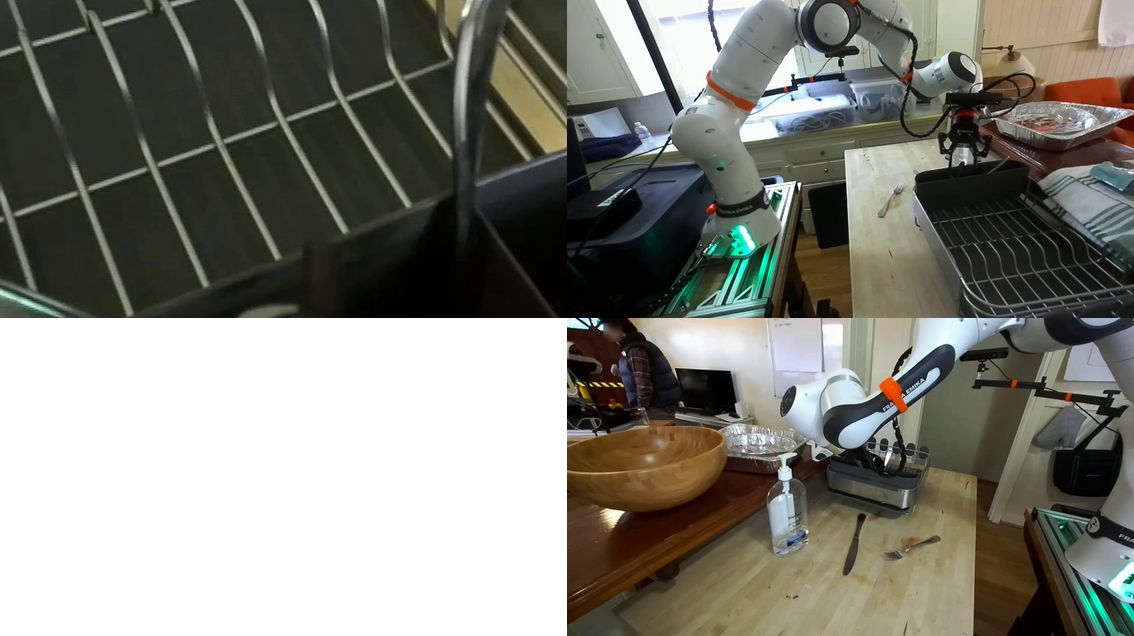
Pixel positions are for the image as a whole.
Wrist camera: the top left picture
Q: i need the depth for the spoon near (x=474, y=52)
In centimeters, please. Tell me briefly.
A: Along the camera's viewing axis, the spoon near (x=474, y=52) is 16 cm out.
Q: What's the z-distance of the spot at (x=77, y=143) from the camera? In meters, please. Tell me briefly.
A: The spot at (x=77, y=143) is at a depth of 0.33 m.
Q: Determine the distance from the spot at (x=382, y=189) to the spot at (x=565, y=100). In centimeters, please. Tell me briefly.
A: The distance separating the spot at (x=382, y=189) and the spot at (x=565, y=100) is roughly 9 cm.
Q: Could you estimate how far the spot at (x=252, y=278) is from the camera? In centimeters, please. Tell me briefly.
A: Seen from the camera, the spot at (x=252, y=278) lies at a depth of 17 cm.
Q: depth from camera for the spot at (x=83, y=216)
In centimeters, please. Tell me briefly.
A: From where the picture was taken, the spot at (x=83, y=216) is about 31 cm away.
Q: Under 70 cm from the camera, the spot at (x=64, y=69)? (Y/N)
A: Y
